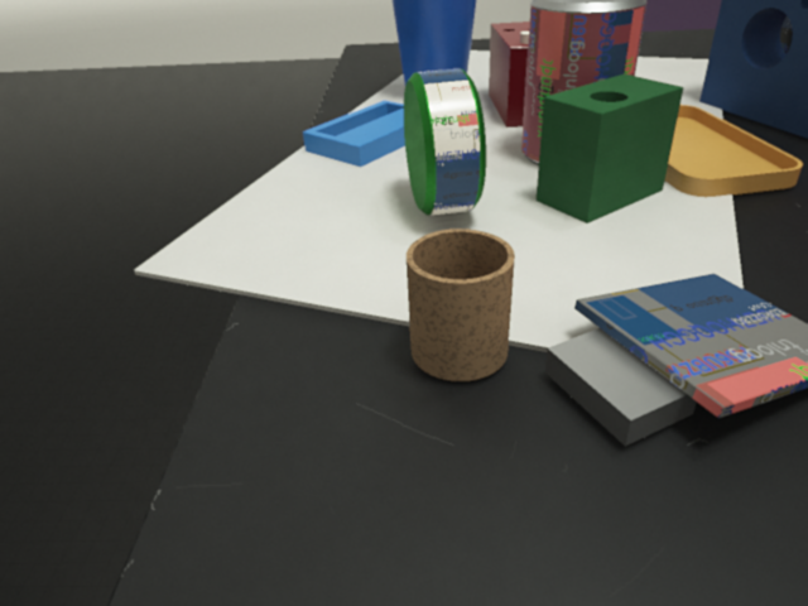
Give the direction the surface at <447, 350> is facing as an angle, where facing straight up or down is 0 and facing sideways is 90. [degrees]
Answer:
89
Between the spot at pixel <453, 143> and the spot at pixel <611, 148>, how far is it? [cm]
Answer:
9.4
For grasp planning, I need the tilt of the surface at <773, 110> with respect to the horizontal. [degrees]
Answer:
90
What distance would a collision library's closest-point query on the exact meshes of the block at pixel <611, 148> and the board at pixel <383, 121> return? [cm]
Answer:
13.7
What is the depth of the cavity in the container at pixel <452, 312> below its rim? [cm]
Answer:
4.8
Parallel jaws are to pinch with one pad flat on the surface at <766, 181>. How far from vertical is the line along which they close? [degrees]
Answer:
90
